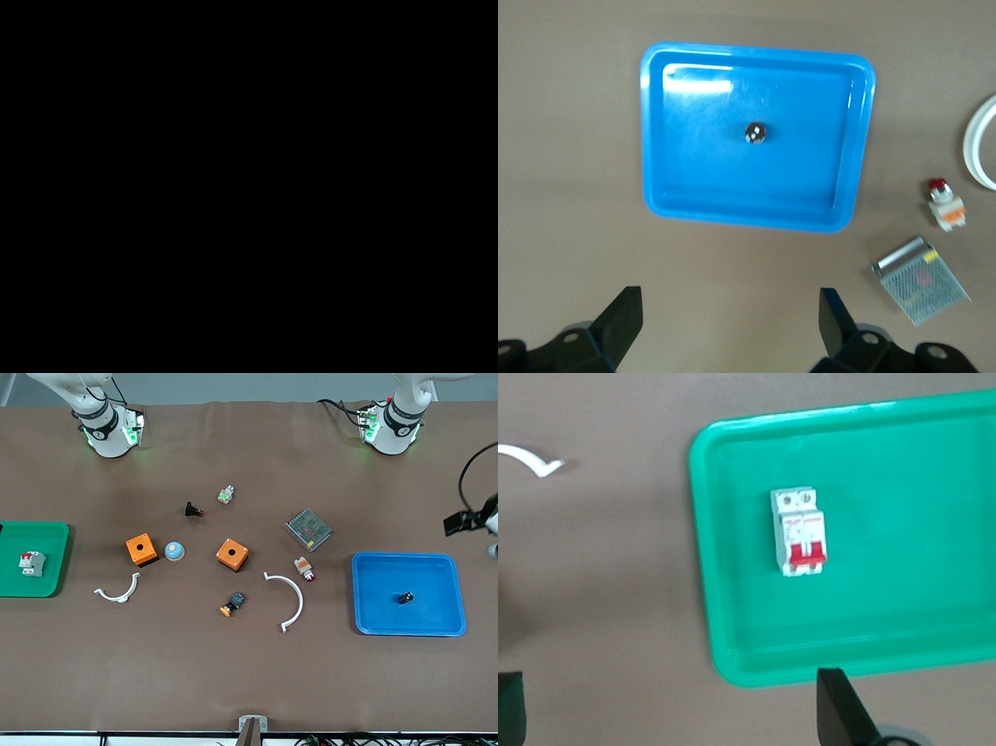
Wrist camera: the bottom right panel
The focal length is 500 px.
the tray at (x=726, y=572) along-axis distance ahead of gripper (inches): 12.8
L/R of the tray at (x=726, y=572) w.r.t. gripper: right
